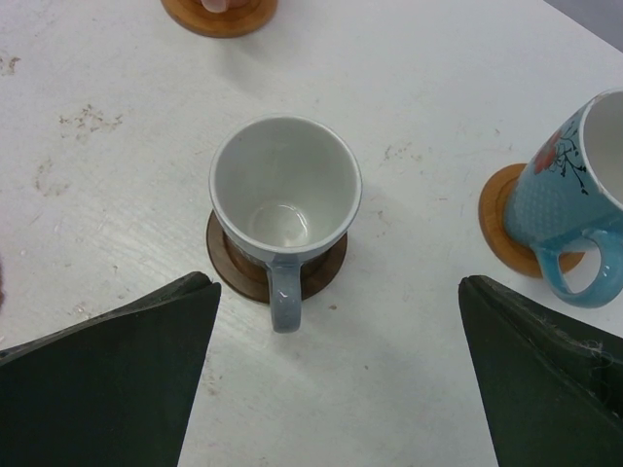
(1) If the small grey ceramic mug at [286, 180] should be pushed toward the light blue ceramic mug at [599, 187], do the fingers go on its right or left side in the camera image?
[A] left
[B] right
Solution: A
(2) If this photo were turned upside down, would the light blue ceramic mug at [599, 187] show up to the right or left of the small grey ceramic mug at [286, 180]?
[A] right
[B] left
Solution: B
